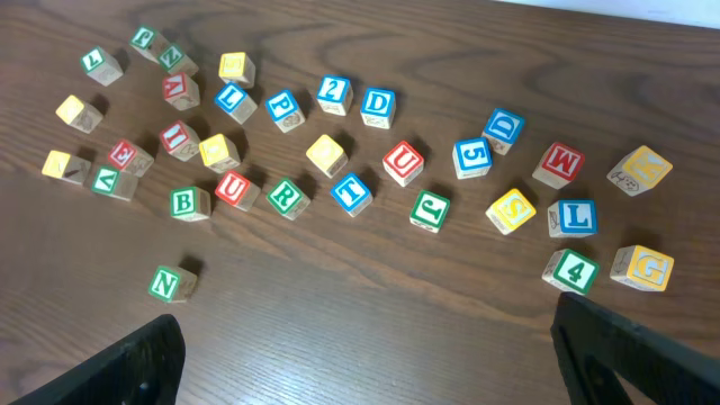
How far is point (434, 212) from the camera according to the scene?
34.6 cm

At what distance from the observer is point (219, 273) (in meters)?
0.397

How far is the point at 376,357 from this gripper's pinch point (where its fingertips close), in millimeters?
283

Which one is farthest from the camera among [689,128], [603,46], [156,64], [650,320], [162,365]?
[156,64]

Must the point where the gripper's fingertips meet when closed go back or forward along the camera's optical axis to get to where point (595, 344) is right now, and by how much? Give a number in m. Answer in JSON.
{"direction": "back", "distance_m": 0.017}

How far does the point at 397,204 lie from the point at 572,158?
16.9 cm

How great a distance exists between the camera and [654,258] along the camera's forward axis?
1.003ft

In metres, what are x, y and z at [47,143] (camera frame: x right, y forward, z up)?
(-0.408, 0.478, 0.075)

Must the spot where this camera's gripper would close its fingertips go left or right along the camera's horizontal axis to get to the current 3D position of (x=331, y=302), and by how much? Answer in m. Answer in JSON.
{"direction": "left", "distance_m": 0.025}

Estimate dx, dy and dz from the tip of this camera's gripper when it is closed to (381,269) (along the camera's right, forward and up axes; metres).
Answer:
(0.026, 0.276, -0.035)

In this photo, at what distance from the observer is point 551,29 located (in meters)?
0.399

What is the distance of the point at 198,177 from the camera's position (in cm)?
42.9

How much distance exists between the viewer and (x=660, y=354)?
62 millimetres

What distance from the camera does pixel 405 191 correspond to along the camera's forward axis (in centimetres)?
38.5

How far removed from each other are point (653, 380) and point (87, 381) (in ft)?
0.328

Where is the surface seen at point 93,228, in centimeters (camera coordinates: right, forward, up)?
(-31.6, 43.6, -3.4)

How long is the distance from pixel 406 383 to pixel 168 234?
30.5 centimetres

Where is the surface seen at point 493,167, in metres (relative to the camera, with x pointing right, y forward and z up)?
(0.141, 0.375, 0.034)

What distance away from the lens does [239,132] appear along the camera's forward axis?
0.434m

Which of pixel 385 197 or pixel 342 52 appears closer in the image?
pixel 385 197

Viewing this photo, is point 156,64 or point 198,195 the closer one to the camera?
point 198,195

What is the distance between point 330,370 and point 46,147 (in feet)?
1.526

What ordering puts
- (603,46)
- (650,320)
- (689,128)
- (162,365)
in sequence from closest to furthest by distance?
(162,365)
(650,320)
(689,128)
(603,46)

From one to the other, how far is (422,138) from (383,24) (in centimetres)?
15.6

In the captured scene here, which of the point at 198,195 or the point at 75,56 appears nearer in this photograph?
the point at 198,195

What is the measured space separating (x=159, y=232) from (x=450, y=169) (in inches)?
13.25

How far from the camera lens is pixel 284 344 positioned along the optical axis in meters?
0.369
